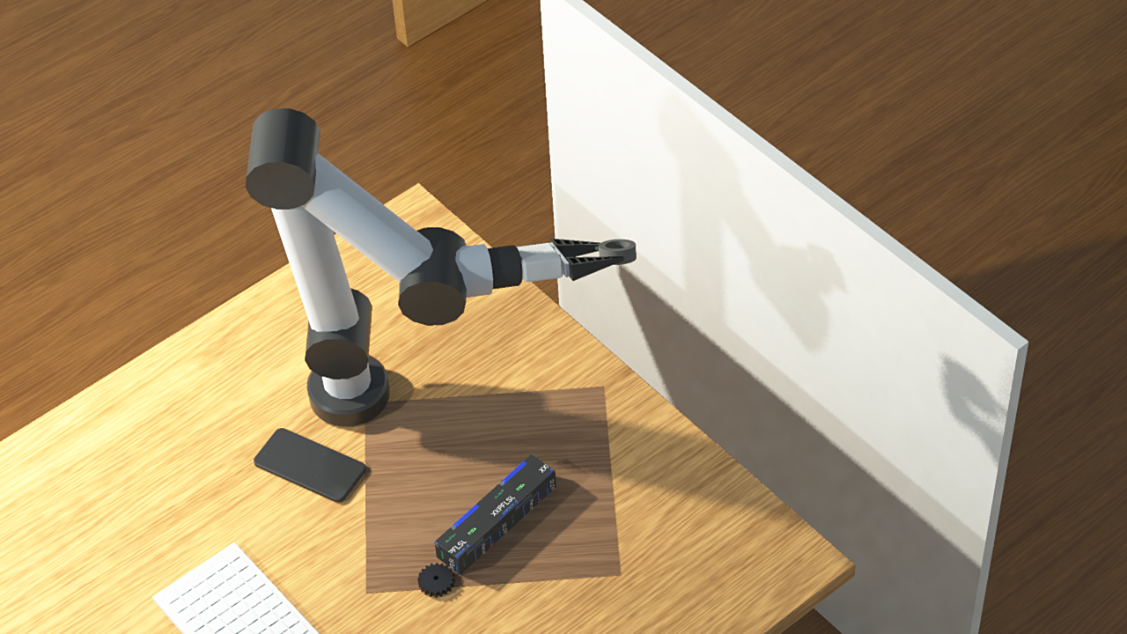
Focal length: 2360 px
how far the phone at column 310, row 465 from the gear at column 436, row 579
Answer:
The vector from the phone at column 310, row 465 to the gear at column 436, row 579 has a length of 0.26 metres.
How far does the camera sit from the gear at column 436, row 579?
Answer:
In camera coordinates, the gear at column 436, row 579 has a depth of 3.08 metres.
Can you estimate how far the box at column 495, row 514 is from point column 320, row 393?
Answer:
The Euclidean distance from point column 320, row 393 to the box at column 495, row 514 measures 0.32 metres.
the depth at the box at column 495, row 514?
Answer:
The box at column 495, row 514 lies at roughly 3.10 metres from the camera.
